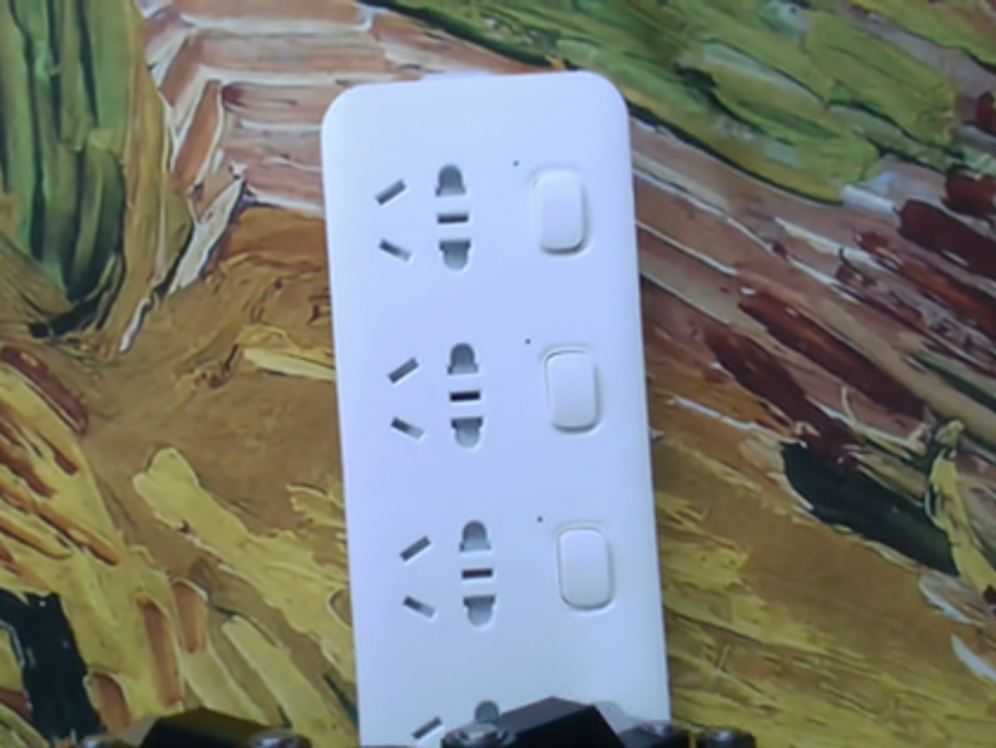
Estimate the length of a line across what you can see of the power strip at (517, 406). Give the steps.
Physical size: about 7.1 cm
Endpoints: (341, 419), (643, 398)
Size in the image = sqrt((643 - 341)^2 + (419 - 398)^2) = 303 px
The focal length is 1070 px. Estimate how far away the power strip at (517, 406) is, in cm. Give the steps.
Depth = focal length * physical size / size in the image = 1070 * 7.1 / 303 = 25.1 cm
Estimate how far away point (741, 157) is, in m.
0.281
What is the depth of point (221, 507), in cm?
27.5
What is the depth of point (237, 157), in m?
0.276
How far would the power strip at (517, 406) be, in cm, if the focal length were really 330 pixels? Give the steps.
Depth = focal length * physical size / size in the image = 330 * 7.1 / 303 = 7.7 cm
